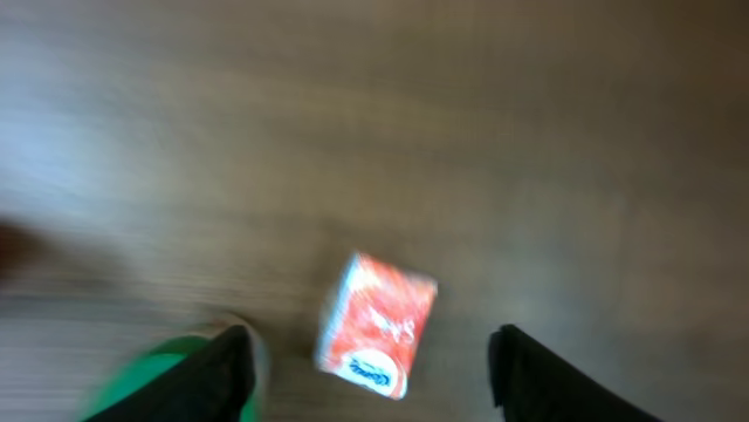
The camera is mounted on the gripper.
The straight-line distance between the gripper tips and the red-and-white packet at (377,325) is 4.6 inches.
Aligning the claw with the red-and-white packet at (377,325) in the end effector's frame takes 0.1 inches to the right and 3.0 inches down.
